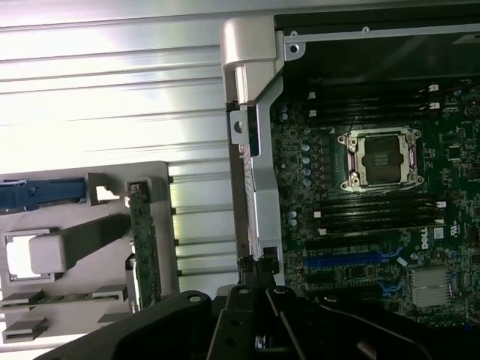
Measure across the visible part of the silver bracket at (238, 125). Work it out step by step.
Physical size ~ 2.5 cm
Edges: (238, 110), (240, 144)
Size in pixels = sqrt((240 - 238)**2 + (144 - 110)**2) = 34 px
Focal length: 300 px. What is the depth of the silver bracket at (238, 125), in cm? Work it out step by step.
Depth = focal length * physical size / size in pixels = 300 * 2.5 / 34 = 22.1 cm
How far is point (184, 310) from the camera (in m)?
0.094
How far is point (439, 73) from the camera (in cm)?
33.1
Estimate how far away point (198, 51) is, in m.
0.362
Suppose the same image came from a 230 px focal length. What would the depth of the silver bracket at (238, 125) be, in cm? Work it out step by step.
Depth = focal length * physical size / size in pixels = 230 * 2.5 / 34 = 16.9 cm
